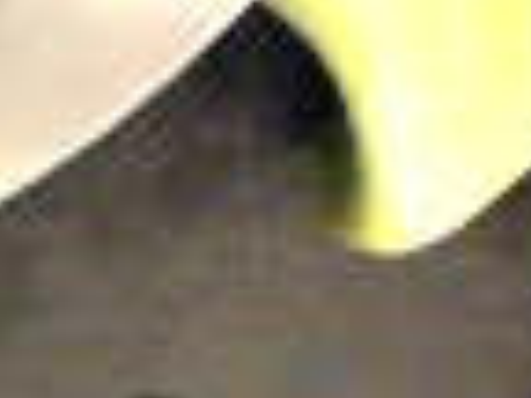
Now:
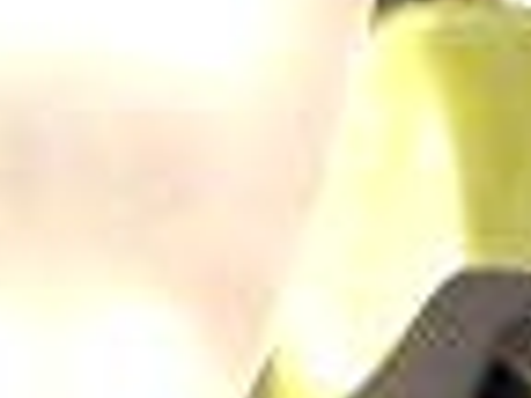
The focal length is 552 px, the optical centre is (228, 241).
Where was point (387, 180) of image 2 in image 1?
[497, 29]
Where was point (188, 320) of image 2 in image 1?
out of view
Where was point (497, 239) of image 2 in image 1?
out of view
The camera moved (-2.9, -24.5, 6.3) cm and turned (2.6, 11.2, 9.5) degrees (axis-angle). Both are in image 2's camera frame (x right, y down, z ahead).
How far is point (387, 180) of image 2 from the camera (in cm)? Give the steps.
In image 1: (497, 29)
Lens distortion: too large to triangulate
Depth by eye ≈ 75.4 cm
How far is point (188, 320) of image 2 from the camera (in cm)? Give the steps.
In image 1: out of view, so can't triangulate
Depth by eye ≈ 18.9 cm
